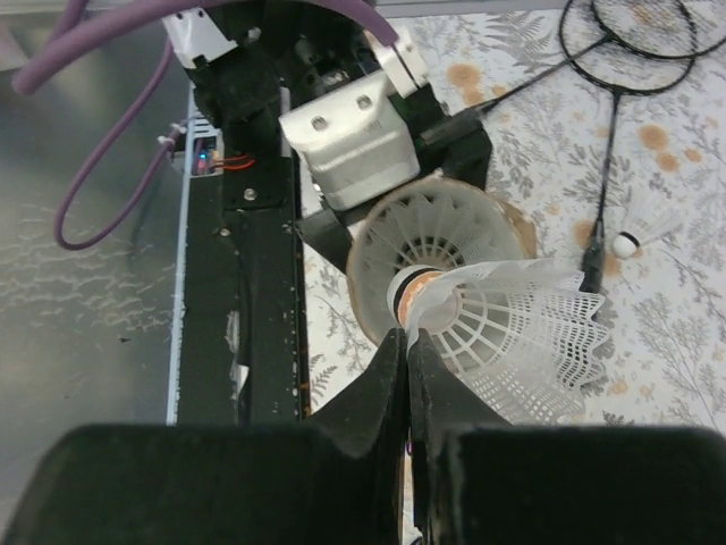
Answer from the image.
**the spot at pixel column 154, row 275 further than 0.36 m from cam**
Yes

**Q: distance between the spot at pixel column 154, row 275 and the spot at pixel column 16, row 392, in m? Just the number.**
0.173

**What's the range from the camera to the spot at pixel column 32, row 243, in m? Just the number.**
0.596

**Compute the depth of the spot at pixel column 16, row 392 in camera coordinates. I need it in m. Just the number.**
0.528

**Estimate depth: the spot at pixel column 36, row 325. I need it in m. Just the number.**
0.555

